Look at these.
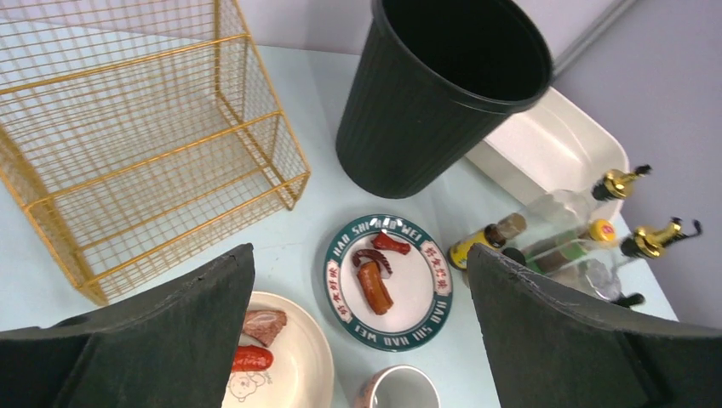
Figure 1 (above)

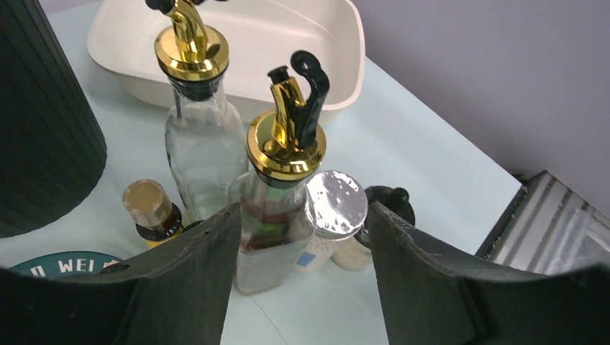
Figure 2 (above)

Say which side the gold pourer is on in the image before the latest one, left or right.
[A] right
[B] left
[A] right

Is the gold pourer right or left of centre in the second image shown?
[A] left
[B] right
[A] left

